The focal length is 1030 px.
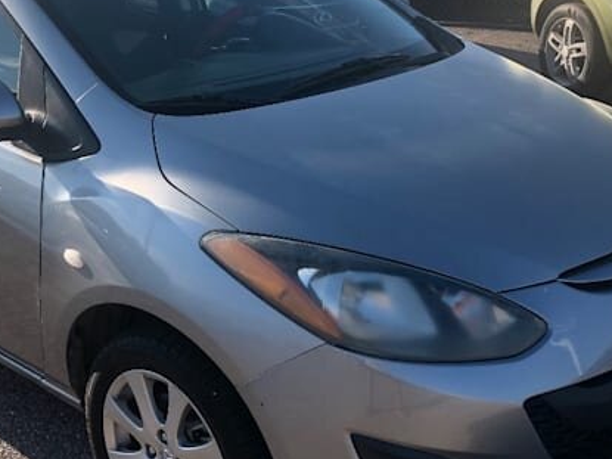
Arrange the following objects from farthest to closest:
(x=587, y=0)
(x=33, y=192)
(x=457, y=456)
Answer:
(x=587, y=0)
(x=33, y=192)
(x=457, y=456)

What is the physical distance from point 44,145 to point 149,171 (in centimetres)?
36

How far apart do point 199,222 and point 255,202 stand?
0.13 metres

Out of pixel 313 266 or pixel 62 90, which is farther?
pixel 62 90

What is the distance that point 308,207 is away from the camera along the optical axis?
232cm

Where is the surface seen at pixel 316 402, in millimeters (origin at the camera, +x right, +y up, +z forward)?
(20, -357, 2172)

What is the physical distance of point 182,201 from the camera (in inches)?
93.3

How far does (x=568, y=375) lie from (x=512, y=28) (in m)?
8.31

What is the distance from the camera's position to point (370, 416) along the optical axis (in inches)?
84.7

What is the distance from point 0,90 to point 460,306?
51.2 inches

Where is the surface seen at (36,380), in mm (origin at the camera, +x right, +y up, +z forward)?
(-769, -429, 2915)

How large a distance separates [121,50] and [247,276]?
938mm

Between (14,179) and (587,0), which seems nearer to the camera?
(14,179)

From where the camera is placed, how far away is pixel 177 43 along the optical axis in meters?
3.01

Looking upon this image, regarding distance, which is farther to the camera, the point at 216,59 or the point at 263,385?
the point at 216,59

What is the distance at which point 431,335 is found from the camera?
2.17 m

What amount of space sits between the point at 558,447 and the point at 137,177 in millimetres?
1120

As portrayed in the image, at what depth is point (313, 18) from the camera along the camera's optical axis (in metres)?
3.39

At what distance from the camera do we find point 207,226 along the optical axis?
7.58 ft

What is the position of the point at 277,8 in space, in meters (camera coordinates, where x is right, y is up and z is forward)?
(-0.09, 0.73, 3.37)

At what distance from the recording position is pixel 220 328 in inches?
88.3

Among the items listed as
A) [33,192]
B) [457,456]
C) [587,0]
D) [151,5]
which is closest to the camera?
[457,456]

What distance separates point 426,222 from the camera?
232 centimetres
